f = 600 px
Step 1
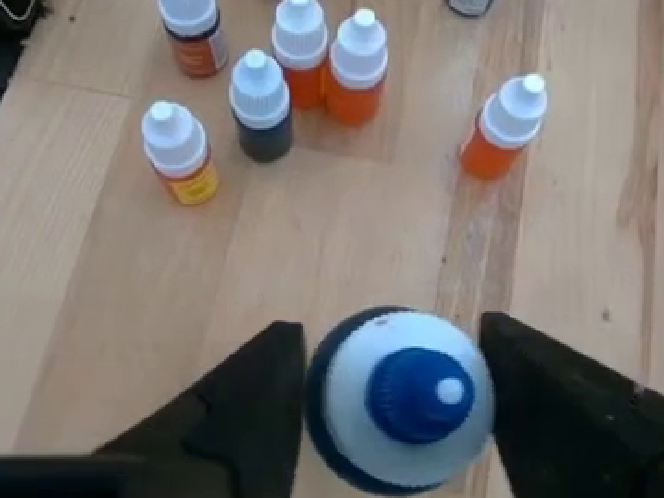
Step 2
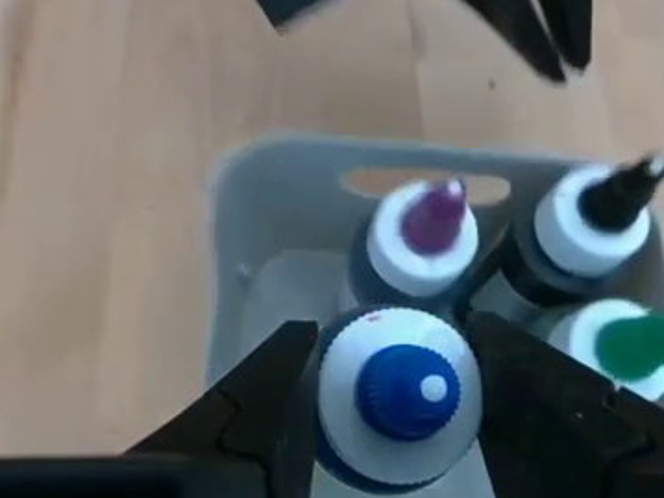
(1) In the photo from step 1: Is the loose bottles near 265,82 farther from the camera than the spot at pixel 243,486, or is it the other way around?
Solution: the loose bottles near 265,82
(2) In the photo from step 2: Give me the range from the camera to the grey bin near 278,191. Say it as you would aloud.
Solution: twenty centimetres
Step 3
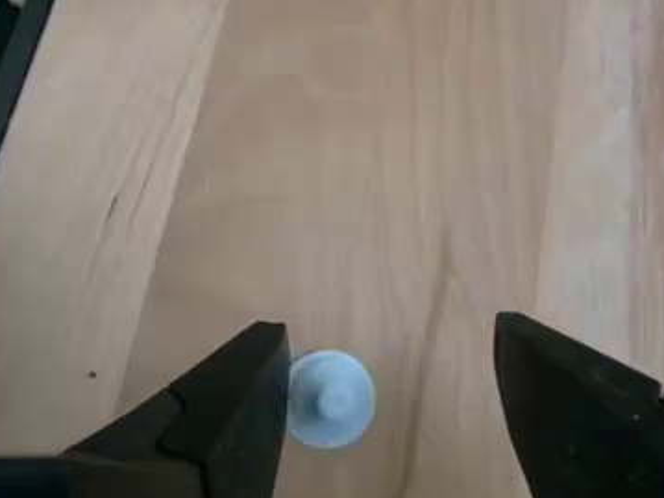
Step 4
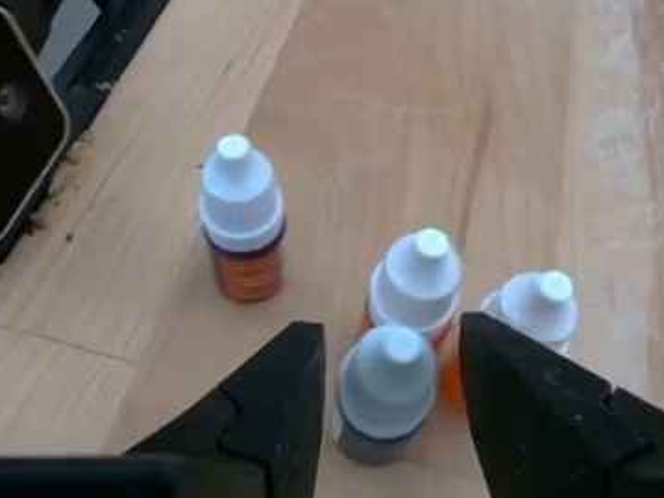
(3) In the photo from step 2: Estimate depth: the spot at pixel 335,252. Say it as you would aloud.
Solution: twenty-five centimetres
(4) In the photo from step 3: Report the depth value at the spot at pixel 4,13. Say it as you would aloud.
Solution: fifteen centimetres
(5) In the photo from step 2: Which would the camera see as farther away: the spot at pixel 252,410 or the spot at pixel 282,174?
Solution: the spot at pixel 282,174
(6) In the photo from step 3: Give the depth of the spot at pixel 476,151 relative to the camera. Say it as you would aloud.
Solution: sixteen centimetres
